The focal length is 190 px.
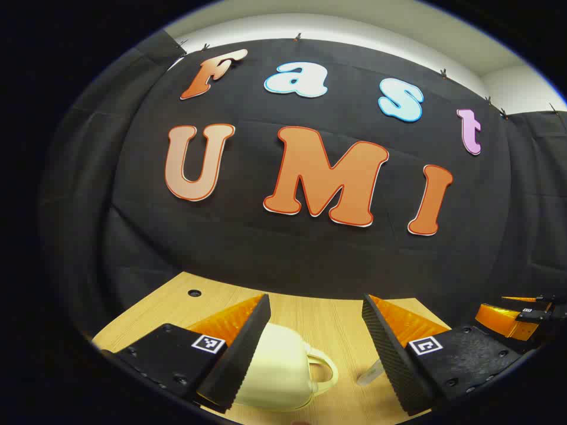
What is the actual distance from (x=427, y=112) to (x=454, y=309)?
1.234m

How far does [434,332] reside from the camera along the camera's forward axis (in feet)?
0.189

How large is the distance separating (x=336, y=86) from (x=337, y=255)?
2.364 feet

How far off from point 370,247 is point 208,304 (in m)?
0.676

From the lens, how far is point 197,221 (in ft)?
2.298

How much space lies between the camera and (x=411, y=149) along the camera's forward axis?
0.533m

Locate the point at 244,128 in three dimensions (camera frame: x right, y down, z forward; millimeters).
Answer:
(-147, -323, 587)

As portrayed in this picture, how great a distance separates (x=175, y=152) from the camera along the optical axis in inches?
24.92

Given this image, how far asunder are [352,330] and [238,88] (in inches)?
42.76

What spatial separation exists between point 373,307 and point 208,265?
777 millimetres

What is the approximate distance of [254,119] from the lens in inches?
22.60

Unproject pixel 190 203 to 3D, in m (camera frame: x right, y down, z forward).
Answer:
(-0.370, -0.041, 0.683)

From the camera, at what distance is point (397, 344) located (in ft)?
0.196

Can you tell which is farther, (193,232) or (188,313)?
(193,232)

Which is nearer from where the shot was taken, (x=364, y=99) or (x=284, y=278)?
(x=364, y=99)

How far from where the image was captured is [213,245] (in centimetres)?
72.3

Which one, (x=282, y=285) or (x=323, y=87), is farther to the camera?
(x=282, y=285)

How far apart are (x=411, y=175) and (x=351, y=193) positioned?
0.813ft

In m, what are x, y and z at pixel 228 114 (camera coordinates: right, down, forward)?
(-0.215, -0.395, 0.577)

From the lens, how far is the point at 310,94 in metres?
0.530

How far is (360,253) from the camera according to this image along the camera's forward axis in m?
0.665
